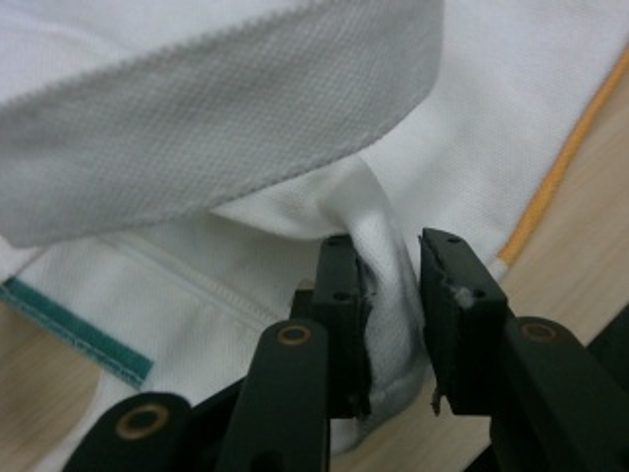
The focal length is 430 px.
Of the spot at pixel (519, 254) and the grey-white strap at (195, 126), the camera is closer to the grey-white strap at (195, 126).
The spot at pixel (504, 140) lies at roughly 15 cm from the camera.
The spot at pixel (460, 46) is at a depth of 16 cm.
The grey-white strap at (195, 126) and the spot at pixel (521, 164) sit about 12 cm from each other.
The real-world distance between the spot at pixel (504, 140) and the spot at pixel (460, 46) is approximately 4 cm.
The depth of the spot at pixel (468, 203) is 15 cm.
